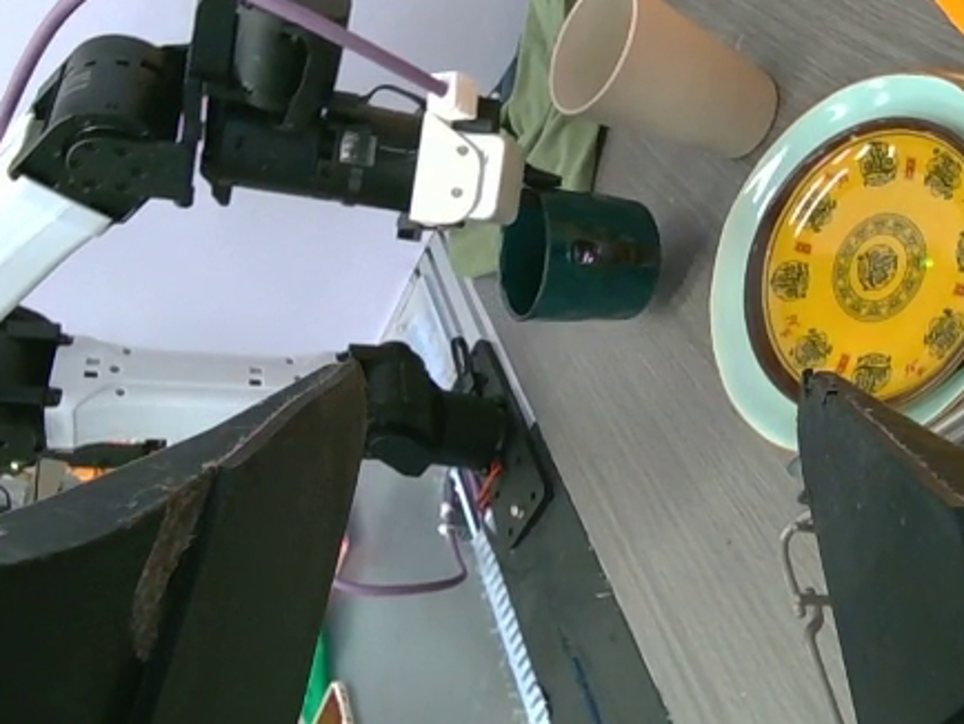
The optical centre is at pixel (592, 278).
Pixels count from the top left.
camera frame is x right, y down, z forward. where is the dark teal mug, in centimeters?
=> -0.7, -1.4, 53.2
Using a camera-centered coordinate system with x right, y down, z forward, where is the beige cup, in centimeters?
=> 2.5, -11.8, 48.6
